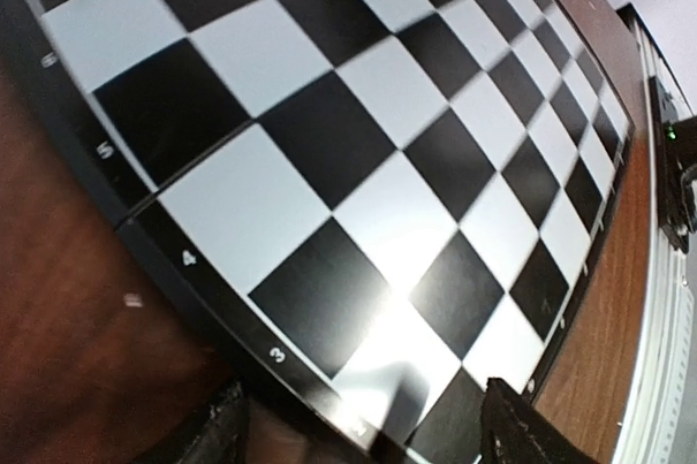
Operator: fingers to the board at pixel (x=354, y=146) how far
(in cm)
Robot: Roughly 7.2 centimetres.
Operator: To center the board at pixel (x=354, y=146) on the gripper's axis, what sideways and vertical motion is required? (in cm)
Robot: Left: 0.4 centimetres, up: 5.4 centimetres.
